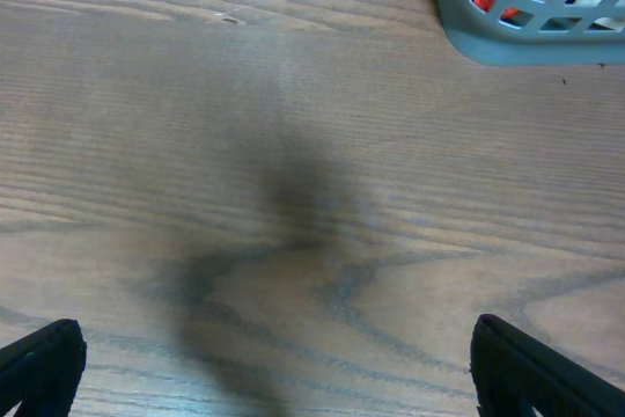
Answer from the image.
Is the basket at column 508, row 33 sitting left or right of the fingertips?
right
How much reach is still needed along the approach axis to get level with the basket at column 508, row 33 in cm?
23.0
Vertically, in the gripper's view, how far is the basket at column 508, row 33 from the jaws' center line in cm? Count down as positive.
-6.8
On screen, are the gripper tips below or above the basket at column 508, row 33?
below
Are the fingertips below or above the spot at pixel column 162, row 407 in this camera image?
above
